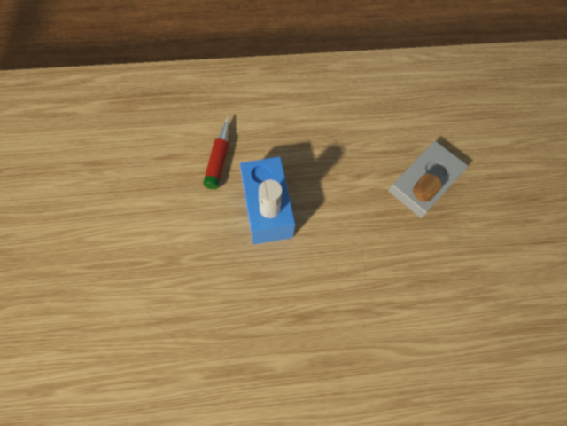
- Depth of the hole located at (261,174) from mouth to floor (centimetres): 0.4 cm
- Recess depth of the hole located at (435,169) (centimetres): 0.4 cm
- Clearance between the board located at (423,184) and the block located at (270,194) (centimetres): 11.4 cm
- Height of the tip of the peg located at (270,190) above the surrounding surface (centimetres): 4.1 cm
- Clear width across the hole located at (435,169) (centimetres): 2.3 cm
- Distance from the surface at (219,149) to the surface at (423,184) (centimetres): 21.8 cm
